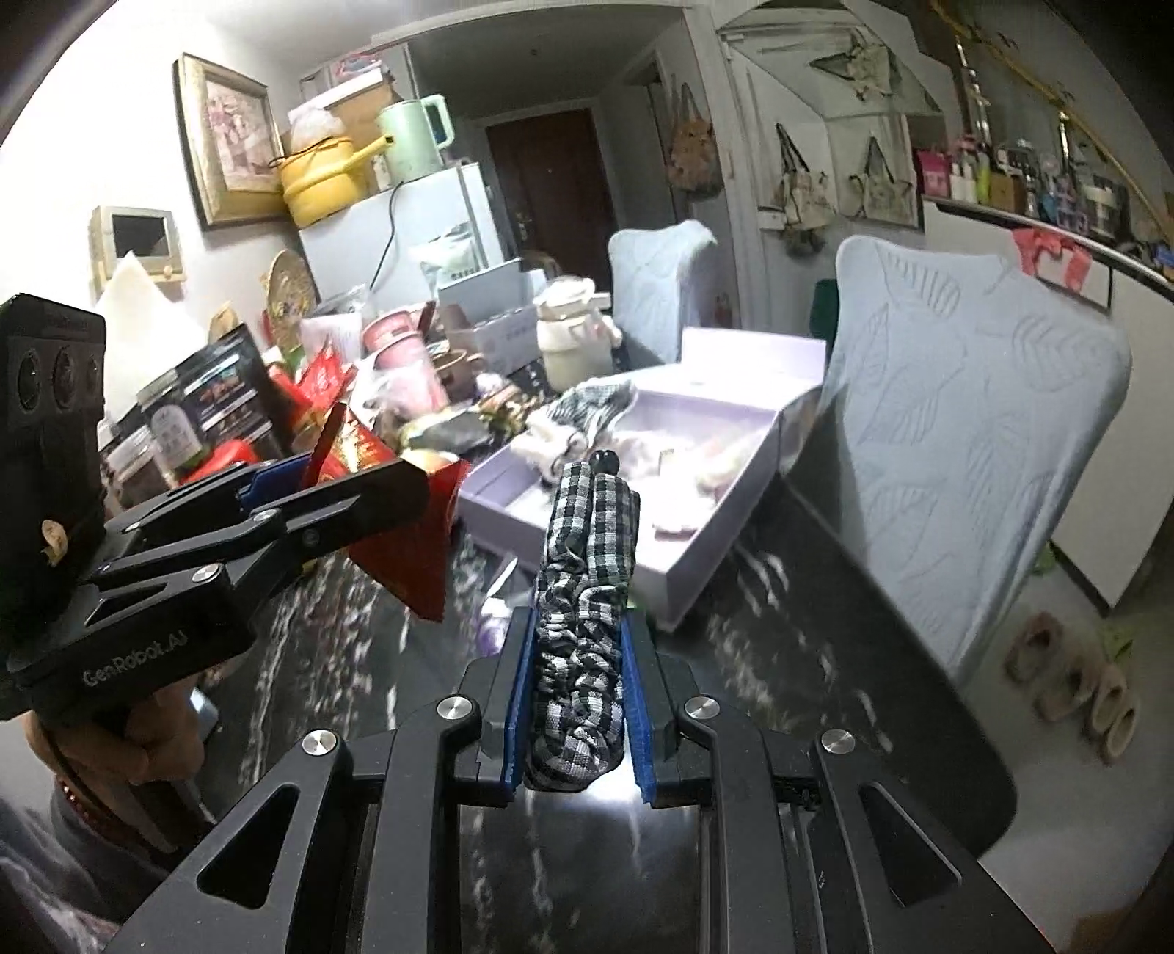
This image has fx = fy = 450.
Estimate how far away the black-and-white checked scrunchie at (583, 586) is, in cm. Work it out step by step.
Real size ≈ 2.1 cm
Edges: (536, 618), (620, 623)
Size in the image = √((620 - 536)² + (623 - 618)²) = 84 px
Distance = focal length · real size / size in the image = 450 · 2.1 / 84 = 11.2 cm
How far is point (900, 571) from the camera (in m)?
0.439
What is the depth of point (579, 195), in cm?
320.8
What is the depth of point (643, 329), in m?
0.833
